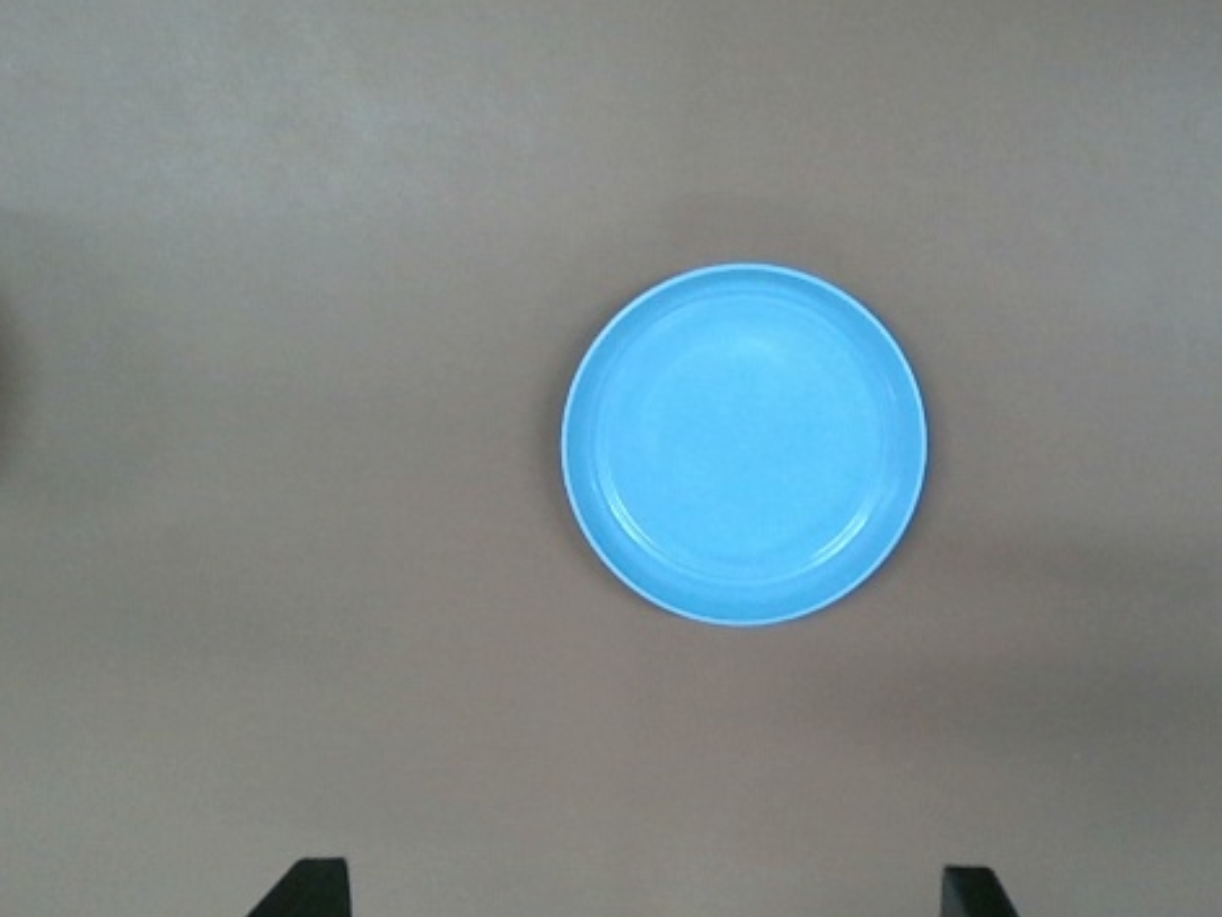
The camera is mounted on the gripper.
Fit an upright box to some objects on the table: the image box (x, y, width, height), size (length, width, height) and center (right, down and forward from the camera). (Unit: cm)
1. blue plate: [562, 264, 365, 360], [19.5, 19.5, 1.6], [7.4, -0.5, 55.6] cm

